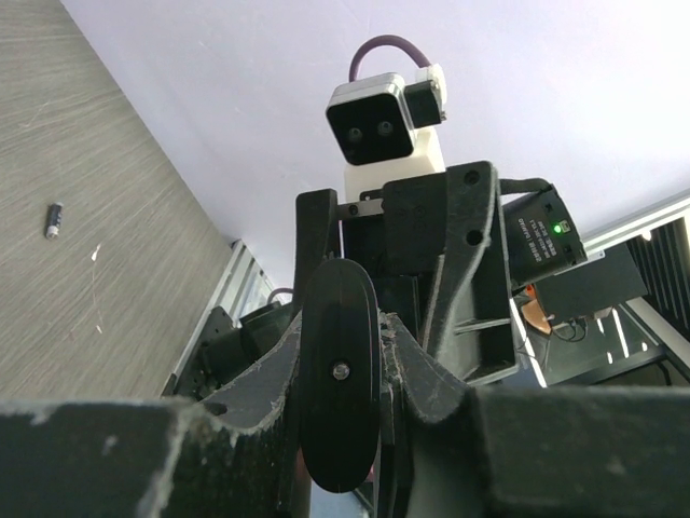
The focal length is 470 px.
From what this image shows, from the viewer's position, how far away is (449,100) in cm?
74.5

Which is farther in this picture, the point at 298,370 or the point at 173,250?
the point at 173,250

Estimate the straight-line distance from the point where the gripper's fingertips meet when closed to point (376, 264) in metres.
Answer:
0.109

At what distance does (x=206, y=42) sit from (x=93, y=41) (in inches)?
6.19

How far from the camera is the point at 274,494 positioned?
6.3 cm

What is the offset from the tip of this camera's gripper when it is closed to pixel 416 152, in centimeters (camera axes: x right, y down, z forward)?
(3.9, -7.9, 11.4)

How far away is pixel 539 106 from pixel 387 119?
60.6 cm

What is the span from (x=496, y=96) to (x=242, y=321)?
52.9cm

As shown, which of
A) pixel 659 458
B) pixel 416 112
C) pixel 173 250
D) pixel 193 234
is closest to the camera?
pixel 659 458

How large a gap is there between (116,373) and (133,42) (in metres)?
0.507

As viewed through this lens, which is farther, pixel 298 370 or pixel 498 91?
pixel 498 91

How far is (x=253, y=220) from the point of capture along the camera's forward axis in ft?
2.739

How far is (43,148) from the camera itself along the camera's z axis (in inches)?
19.53

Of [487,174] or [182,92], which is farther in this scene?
[182,92]

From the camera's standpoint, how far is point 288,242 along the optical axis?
859mm

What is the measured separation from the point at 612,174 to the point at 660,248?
159.54 inches

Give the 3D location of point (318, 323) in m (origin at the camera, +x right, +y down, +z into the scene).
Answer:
(-0.005, 0.011, 0.082)

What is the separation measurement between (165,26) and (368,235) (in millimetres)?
610

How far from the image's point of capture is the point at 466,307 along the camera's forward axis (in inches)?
8.17

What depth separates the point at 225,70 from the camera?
721 millimetres

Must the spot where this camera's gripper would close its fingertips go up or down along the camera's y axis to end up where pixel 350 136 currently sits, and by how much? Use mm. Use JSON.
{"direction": "up", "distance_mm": 87}

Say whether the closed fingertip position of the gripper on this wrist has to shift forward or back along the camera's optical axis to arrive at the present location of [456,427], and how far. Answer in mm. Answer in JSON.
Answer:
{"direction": "back", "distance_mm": 110}

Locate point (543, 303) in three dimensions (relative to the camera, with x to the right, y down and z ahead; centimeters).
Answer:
(44.7, 10.0, 102.9)

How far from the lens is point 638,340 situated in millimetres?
4434

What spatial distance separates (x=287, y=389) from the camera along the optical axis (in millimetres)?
84

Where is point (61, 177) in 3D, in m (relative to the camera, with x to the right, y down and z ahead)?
(-0.303, -0.087, 0.504)

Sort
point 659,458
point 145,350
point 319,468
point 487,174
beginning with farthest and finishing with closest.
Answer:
point 145,350 > point 487,174 > point 319,468 > point 659,458
